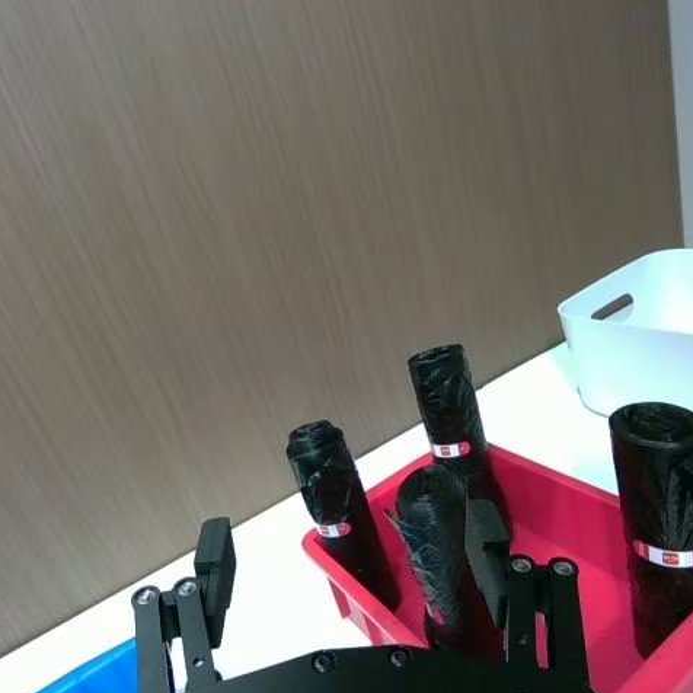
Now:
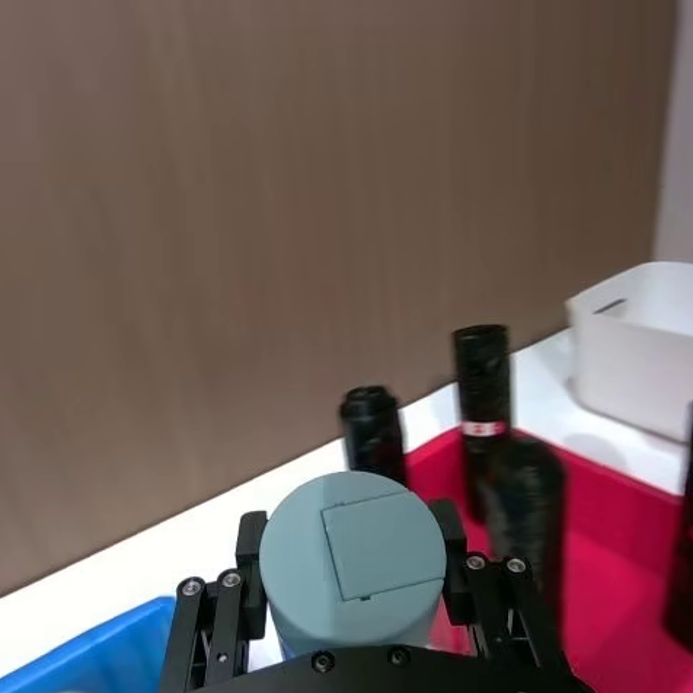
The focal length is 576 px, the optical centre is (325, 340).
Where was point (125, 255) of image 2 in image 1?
[106, 320]
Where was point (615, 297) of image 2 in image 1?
[616, 294]
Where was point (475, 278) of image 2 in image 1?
[471, 291]
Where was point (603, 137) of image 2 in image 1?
[595, 128]
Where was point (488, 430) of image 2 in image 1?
[453, 451]
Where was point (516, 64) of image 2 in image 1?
[479, 76]
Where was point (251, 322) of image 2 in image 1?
[237, 365]
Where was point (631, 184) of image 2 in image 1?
[638, 169]
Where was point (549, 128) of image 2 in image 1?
[529, 131]
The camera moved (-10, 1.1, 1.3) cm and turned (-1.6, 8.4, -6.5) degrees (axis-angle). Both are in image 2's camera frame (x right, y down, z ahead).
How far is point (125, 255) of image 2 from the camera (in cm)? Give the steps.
In image 1: (106, 320)
Lens distortion: small
Without the rotation = (106, 320) rotated by (1.6, -8.4, 6.5) degrees = (7, 270)
Parallax in x = 7 - 125 = -118 px
Pixels from centre = 7 - 325 = -318 px
Depth = (focal length × move right - pixels from centre × move ahead) / parallax = (576 × (-10) - (-318) × 1.3) / (-118) = (-5760 - (-413.4)) / (-118) = -5346.6 / (-118) = 45.3 cm
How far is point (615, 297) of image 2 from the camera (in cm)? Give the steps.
In image 1: (616, 294)
Lens distortion: small
Without the rotation = (616, 294) rotated by (1.6, -8.4, 6.5) degrees = (521, 308)
Parallax in x = 521 - 615 = -94 px
Pixels from centre = 521 - 325 = 196 px
Depth = (focal length × move right - pixels from centre × move ahead) / parallax = (576 × (-10) - 196 × 1.3) / (-94) = (-5760 - 254.8) / (-94) = -6014.8 / (-94) = 64.0 cm
